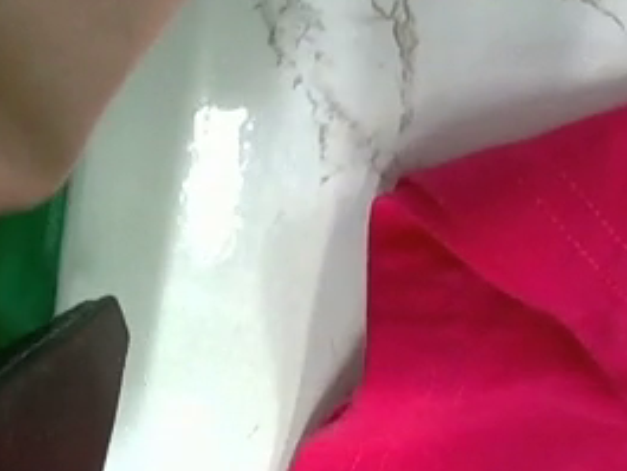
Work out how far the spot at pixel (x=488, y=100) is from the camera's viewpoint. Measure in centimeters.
approx. 18 centimeters
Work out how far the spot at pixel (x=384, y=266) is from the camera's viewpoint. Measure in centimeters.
approx. 19 centimeters
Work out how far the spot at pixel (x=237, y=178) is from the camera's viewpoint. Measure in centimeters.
approx. 19 centimeters
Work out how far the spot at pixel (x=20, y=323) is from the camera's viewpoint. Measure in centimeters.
approx. 16 centimeters
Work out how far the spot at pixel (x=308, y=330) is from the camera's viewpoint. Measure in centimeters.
approx. 21 centimeters
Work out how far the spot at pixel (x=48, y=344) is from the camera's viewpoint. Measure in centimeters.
approx. 12 centimeters
